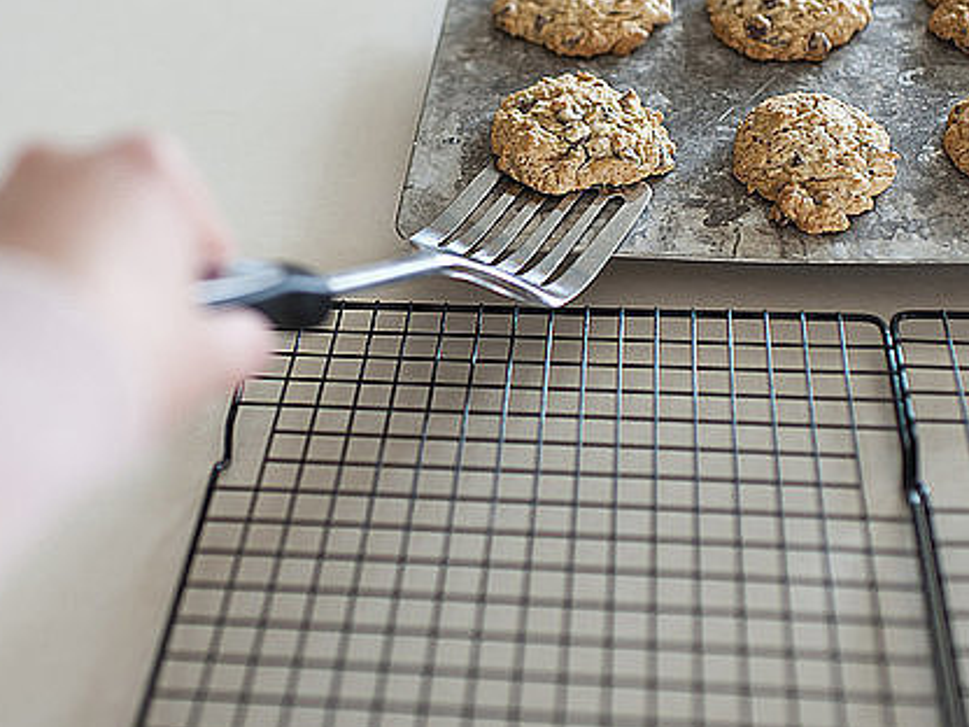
Operator: Can you measure the point at (29, 411) to the metal spatula seen at (464, 252)?
Robot: 31.1 cm
Operator: How far does the point at (793, 57) lie from the point of view of this shot?
Robot: 90.0 cm
Operator: What's the range from the camera to the point at (818, 196)?
Robot: 80.5 cm
